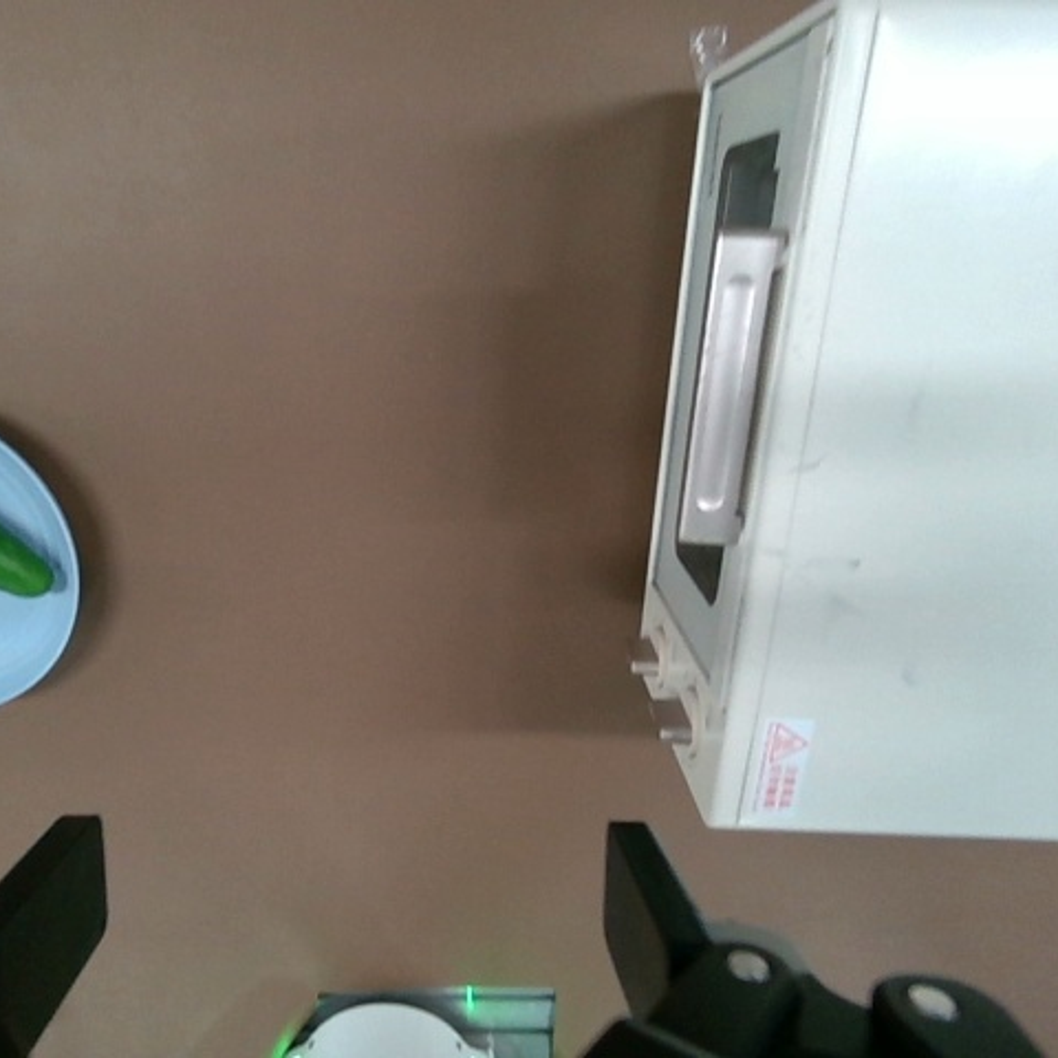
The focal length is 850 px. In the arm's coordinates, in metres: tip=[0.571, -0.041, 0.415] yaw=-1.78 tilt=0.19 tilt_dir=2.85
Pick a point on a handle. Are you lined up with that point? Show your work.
Handle: at (746, 254)
Spot straight below the gripper: (420, 412)
Offset right in the picture ≈ 0.136 m
Offset up in the picture ≈ 0.096 m
Picture right, in the arm's axes = (cos(yaw), sin(yaw)) = (cos(-1.78), sin(-1.78)) = (-0.208, -0.978)
Picture up, in the arm's axes = (-sin(yaw), cos(yaw)) = (0.978, -0.208)
Move = offset right · picture right + offset up · picture up = 0.136 · (-0.208, -0.978) + 0.096 · (0.978, -0.208) = (0.066, -0.153) m
Goal = tip + move = (0.571, -0.041) + (0.066, -0.153) = (0.637, -0.194) m
Distance to move = √(0.066² + (-0.153)²) = 0.167 m
Lined up (within 0.02 m)? 0.167 ≥ 0.02, so no
